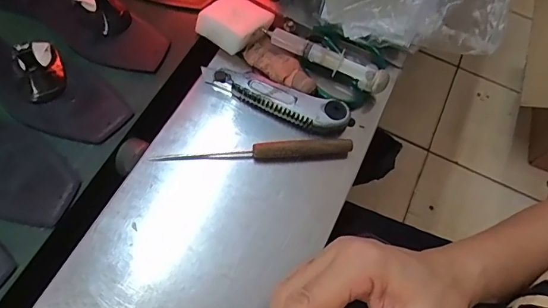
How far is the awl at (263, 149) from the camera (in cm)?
41.9
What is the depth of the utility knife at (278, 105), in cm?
45.0
